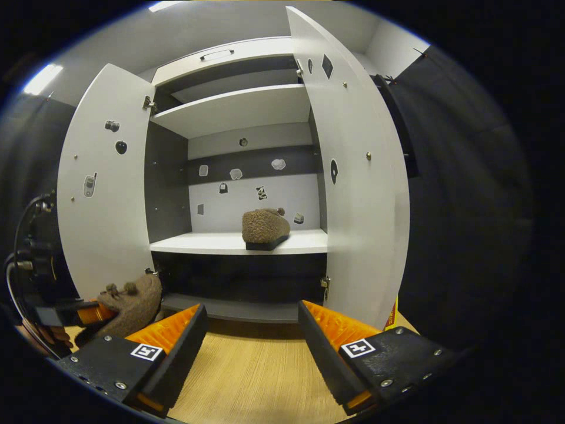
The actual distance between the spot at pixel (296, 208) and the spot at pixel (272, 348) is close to 52.5 cm.
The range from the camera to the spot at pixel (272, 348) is 38.5 cm.
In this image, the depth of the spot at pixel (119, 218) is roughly 32.2 cm.
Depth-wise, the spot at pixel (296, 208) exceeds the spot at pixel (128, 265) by 33.7 cm.
